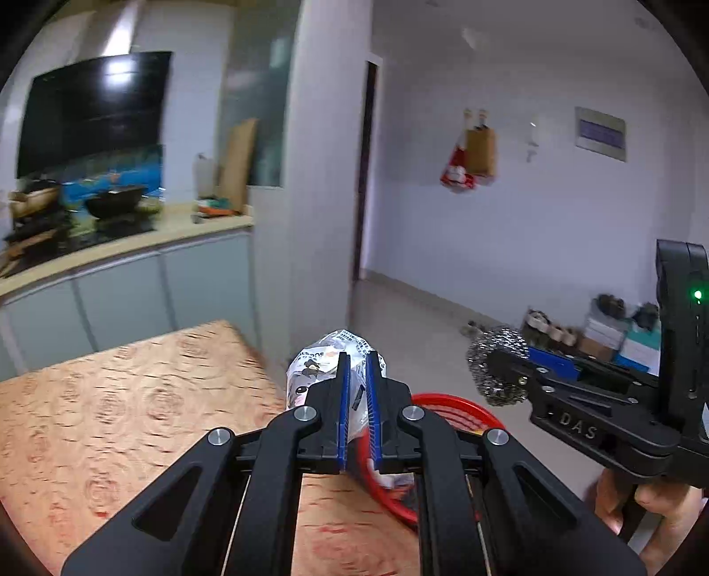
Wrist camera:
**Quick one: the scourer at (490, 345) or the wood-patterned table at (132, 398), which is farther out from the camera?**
wood-patterned table

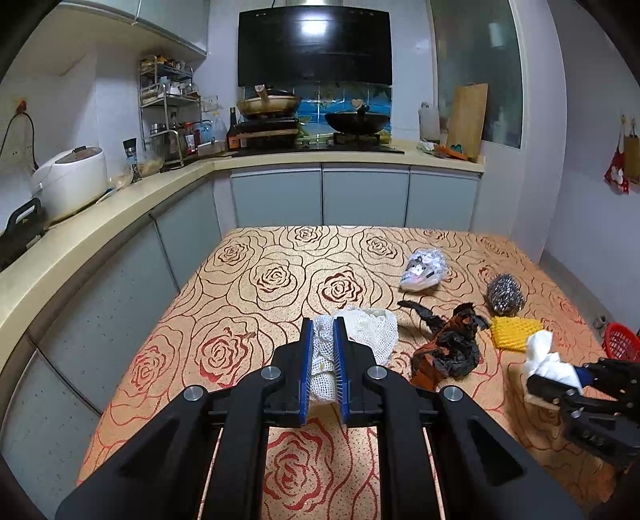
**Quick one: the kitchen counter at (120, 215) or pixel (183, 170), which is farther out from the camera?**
pixel (183, 170)

